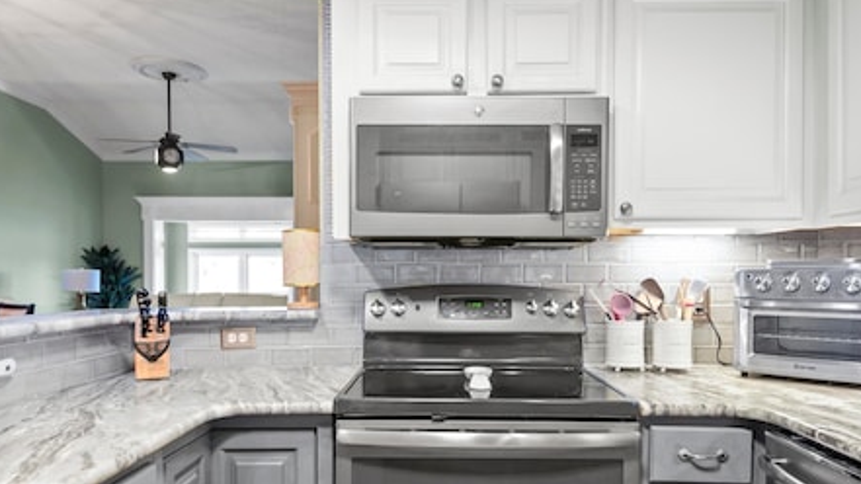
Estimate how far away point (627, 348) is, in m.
1.887
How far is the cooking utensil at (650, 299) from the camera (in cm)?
198.2
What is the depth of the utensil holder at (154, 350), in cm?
181.1
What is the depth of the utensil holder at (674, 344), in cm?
188.0
